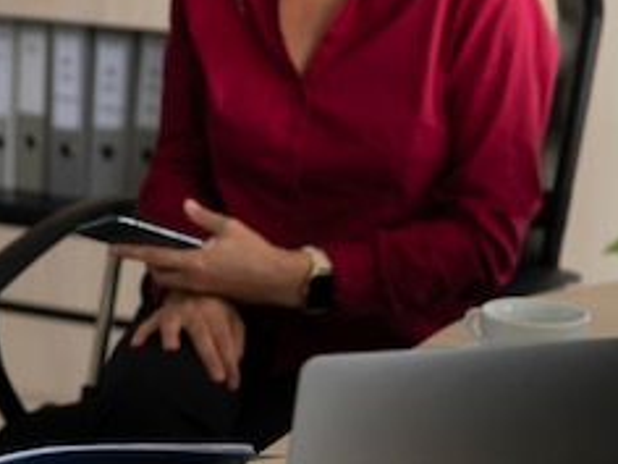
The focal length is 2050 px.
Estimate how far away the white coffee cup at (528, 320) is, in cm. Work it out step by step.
Endpoints: (466, 322), (591, 316)
Actual size ≈ 9.3 cm
Size in pixels = √((591 − 466)² + (322 − 316)²) = 125 px
Distance = focal length × actual size / size in pixels = 2050 × 9.3 / 125 = 152.5 cm
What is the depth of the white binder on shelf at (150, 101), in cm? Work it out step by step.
Endpoints: (145, 32), (135, 189)
Actual size ≈ 27.1 cm
Size in pixels = √((145 − 135)² + (189 − 32)²) = 157 px
Distance = focal length × actual size / size in pixels = 2050 × 27.1 / 157 = 353.9 cm
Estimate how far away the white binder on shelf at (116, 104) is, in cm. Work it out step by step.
Endpoints: (114, 32), (106, 196)
Actual size ≈ 28.5 cm
Size in pixels = √((114 − 106)² + (196 − 32)²) = 164 px
Distance = focal length × actual size / size in pixels = 2050 × 28.5 / 164 = 356.2 cm
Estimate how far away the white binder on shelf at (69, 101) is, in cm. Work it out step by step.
Endpoints: (68, 26), (65, 198)
Actual size ≈ 30.3 cm
Size in pixels = √((68 − 65)² + (198 − 26)²) = 172 px
Distance = focal length × actual size / size in pixels = 2050 × 30.3 / 172 = 361.1 cm
